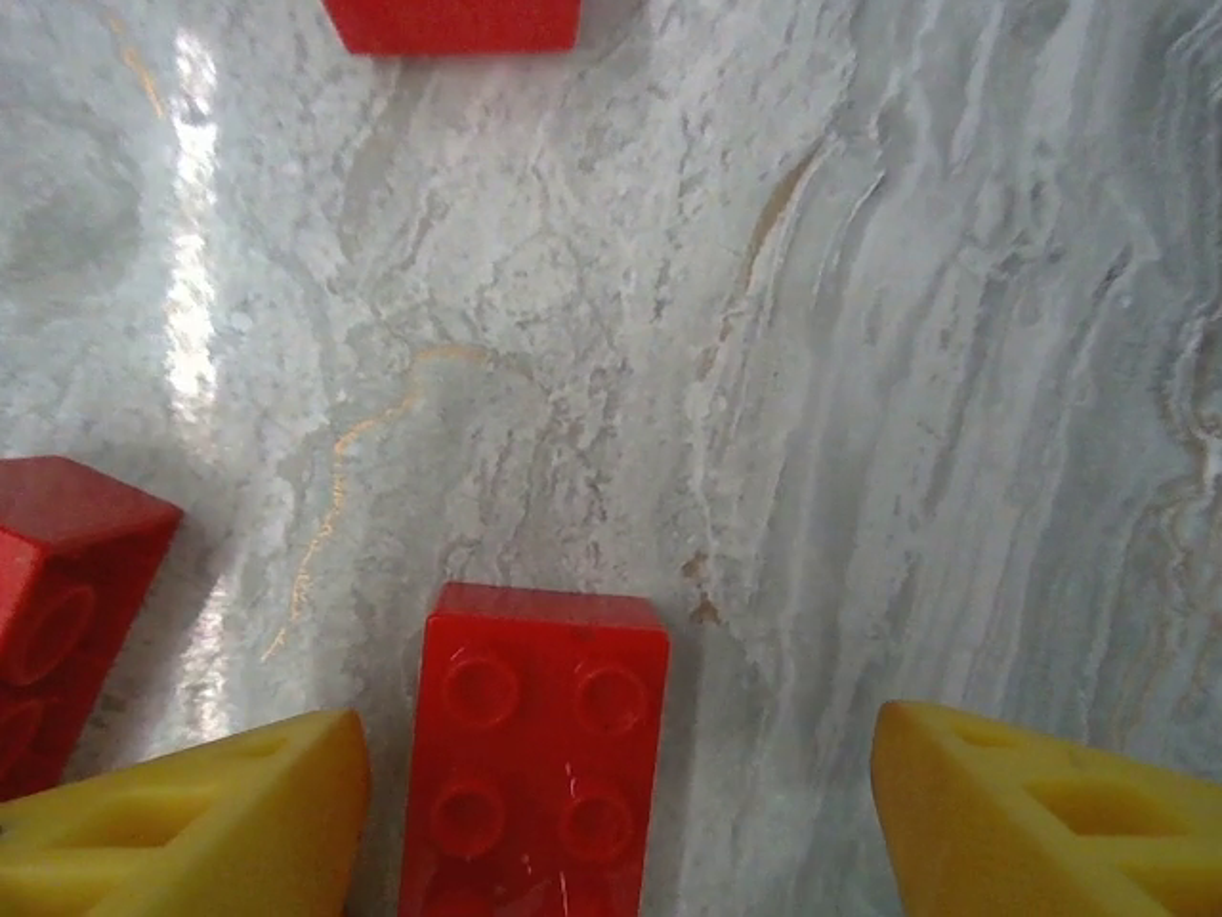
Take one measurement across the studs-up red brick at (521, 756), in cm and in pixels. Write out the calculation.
Real size ≈ 3.1 cm
Edges: (413, 748), (655, 768)
Apparent size = sqrt((655 - 413)^2 + (768 - 748)^2) = 243 px
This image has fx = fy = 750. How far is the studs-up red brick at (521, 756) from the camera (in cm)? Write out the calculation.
Distance from the camera = focal length * real size / apparent size = 750 * 3.1 / 243 = 9.6 cm
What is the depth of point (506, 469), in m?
0.11
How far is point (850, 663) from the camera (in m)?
0.12
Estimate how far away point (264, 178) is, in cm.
10.6
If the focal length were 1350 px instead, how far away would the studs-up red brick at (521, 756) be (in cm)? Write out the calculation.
Distance from the camera = focal length * real size / apparent size = 1350 * 3.1 / 243 = 17.2 cm
